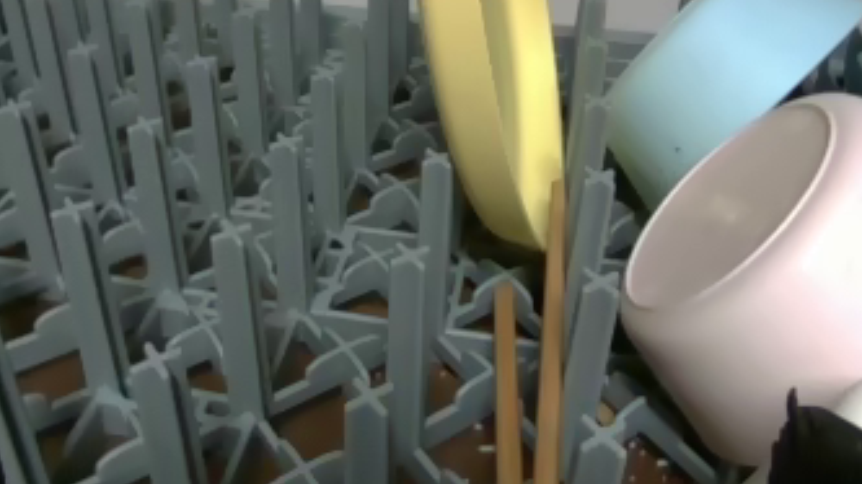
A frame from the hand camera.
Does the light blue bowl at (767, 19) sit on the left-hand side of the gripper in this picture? no
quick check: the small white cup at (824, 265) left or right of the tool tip I'd say right.
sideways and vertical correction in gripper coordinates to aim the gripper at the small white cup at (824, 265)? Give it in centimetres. The in-plane displacement from the gripper axis to the small white cup at (824, 265) amounts to 11.3 cm to the right and 4.3 cm down.
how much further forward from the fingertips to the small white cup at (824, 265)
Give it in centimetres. Roughly 10.6 cm.
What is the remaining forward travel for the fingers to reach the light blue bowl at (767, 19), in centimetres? 22.6 cm in the pointing direction.
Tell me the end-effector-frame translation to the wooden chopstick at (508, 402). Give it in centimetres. It's 4.1 cm to the right, 10.7 cm down and 12.7 cm forward.
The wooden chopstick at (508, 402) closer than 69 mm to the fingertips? no
